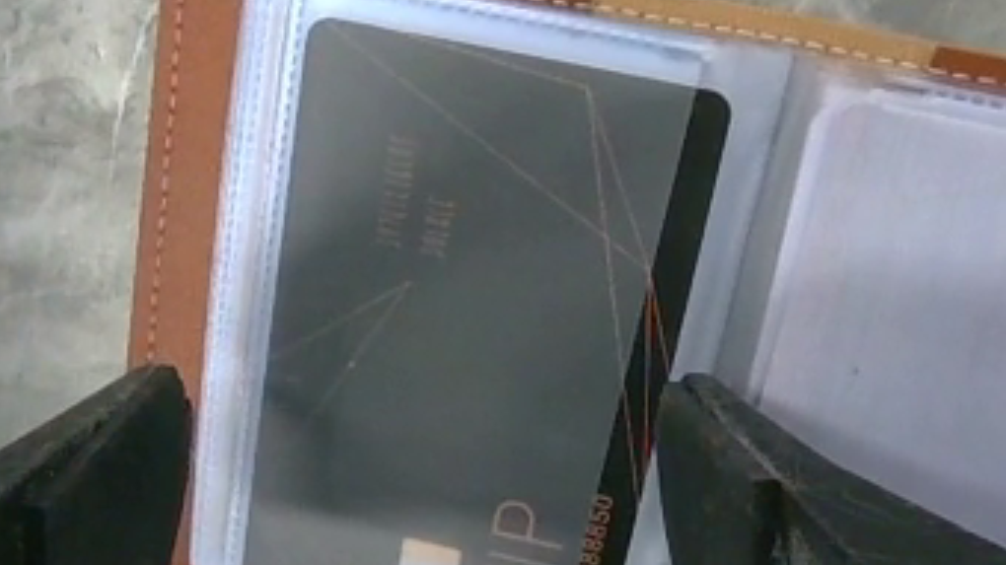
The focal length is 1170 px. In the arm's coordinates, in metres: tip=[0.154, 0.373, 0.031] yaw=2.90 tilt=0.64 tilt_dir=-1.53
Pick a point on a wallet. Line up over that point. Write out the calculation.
Wallet: at (466, 199)
Going straight down, the gripper lands at: (456, 365)
Error right in the picture ≈ 0.002 m
Error up in the picture ≈ 0.023 m
Picture right, in the arm's axes = (cos(yaw), sin(yaw)) = (cos(2.90), sin(2.90)) = (-0.971, 0.239)
Picture up, in the arm's axes = (-sin(yaw), cos(yaw)) = (-0.239, -0.971)
Move = error right × picture right + error up × picture up = 0.002 × (-0.971, 0.239) + 0.023 × (-0.239, -0.971) = (-0.007, -0.022) m
Target = tip + move = (0.154, 0.373) + (-0.007, -0.022) = (0.147, 0.351) m
Distance to move = √((-0.007)² + (-0.022)²) = 0.023 m
Lined up to begin with (within 0.02 m)? 0.023 ≥ 0.02, so no
